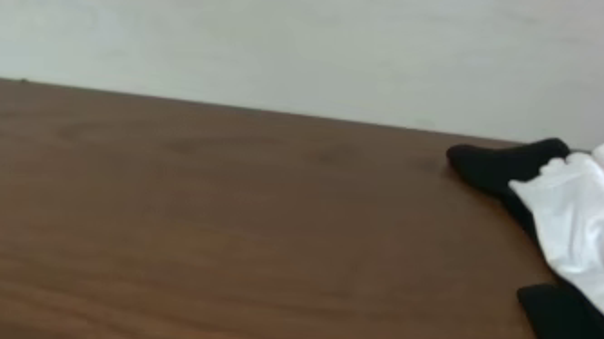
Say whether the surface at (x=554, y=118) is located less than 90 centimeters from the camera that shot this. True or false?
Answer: true
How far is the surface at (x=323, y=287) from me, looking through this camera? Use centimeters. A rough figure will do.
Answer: roughly 38 centimeters
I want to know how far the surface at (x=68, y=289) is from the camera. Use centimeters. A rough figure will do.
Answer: roughly 34 centimeters
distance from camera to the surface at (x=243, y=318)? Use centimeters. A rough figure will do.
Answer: roughly 34 centimeters
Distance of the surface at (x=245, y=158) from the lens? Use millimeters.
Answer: roughly 518 millimeters
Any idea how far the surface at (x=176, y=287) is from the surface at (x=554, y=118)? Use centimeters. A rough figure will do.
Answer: roughly 42 centimeters
